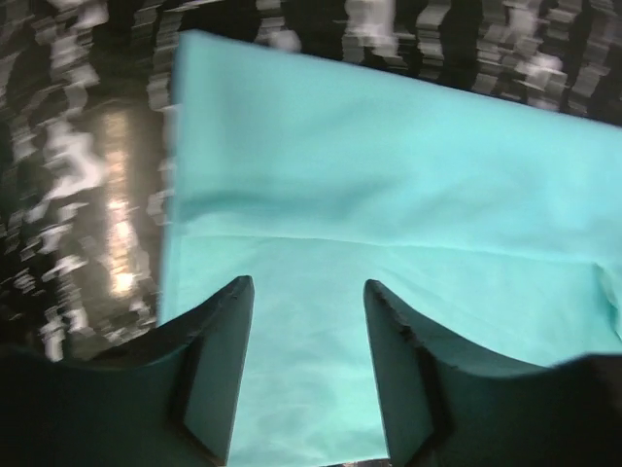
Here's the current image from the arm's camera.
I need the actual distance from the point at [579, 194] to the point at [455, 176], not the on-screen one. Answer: ~12.0 centimetres
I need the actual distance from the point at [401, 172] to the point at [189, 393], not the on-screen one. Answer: ~21.5 centimetres
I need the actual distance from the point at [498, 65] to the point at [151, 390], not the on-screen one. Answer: ~27.5 centimetres
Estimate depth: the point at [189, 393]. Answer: Estimated at 7.4 centimetres.
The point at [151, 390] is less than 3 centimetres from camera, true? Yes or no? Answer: No
